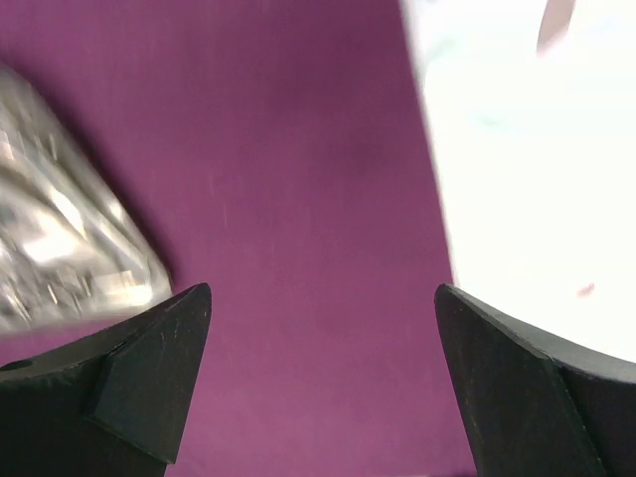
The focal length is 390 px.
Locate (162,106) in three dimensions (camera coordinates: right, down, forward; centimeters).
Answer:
(-7.4, -6.2, 17.6)

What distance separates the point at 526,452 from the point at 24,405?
0.306 ft

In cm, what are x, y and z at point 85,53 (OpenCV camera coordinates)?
(-10.1, -8.1, 16.2)

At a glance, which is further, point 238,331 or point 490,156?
point 238,331

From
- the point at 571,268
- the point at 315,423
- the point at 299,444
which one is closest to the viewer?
the point at 571,268

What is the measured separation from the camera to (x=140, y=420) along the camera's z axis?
93 millimetres

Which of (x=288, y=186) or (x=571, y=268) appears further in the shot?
(x=571, y=268)

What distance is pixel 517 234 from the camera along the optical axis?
21.4cm

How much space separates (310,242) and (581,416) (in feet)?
0.557

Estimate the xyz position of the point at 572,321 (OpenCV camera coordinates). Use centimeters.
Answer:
(16.5, 5.1, 25.9)

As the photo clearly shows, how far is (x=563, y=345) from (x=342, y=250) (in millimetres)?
148

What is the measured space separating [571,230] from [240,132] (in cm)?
18.2

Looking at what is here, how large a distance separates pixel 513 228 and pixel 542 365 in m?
0.152

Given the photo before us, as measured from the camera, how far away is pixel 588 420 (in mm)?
63

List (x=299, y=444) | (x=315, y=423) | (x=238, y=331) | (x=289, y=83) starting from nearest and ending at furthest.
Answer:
(x=289, y=83)
(x=238, y=331)
(x=315, y=423)
(x=299, y=444)

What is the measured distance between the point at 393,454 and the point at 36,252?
0.365 metres

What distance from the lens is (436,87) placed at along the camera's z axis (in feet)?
0.548

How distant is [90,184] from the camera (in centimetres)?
20.5

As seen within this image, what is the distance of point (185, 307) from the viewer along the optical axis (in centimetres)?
12.3

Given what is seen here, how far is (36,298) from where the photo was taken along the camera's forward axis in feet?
0.862

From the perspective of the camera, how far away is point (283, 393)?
13.08 inches

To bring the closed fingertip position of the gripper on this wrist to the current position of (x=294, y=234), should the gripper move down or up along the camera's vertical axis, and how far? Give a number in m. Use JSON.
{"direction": "up", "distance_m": 0.024}

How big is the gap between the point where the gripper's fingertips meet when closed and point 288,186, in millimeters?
72

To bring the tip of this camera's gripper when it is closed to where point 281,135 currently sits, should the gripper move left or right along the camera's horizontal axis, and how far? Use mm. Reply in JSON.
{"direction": "left", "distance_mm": 19}

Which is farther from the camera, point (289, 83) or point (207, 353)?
point (207, 353)

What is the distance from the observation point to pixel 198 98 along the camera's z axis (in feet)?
0.567

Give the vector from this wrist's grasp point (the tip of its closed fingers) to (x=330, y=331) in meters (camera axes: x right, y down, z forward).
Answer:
(0.005, 0.043, 0.124)
